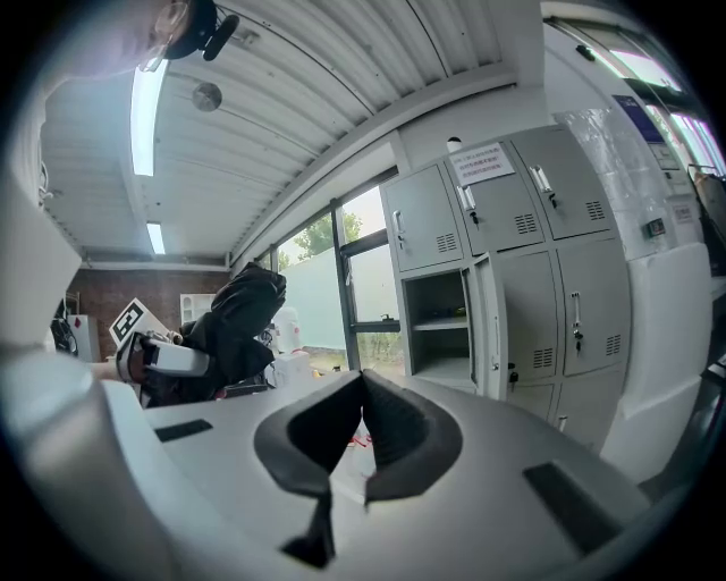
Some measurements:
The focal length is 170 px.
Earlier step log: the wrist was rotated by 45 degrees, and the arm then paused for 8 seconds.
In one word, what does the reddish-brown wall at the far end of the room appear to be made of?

Brick

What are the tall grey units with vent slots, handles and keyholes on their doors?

Lockers

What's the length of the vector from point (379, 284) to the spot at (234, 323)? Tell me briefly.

It's about 4.8 ft.

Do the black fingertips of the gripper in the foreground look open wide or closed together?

Closed or nearly closed

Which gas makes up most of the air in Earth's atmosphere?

Nitrogen makes up most of the air in Earth's atmosphere.

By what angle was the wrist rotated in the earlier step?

The wrist was rotated by 45 degrees.

